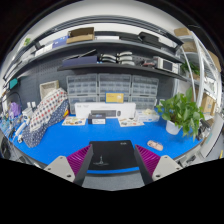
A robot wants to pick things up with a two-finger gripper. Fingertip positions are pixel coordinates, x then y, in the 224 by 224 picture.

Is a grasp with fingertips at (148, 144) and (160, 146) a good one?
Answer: No

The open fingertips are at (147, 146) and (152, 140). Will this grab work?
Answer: Yes

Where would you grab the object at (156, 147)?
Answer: [[155, 150], [157, 141]]

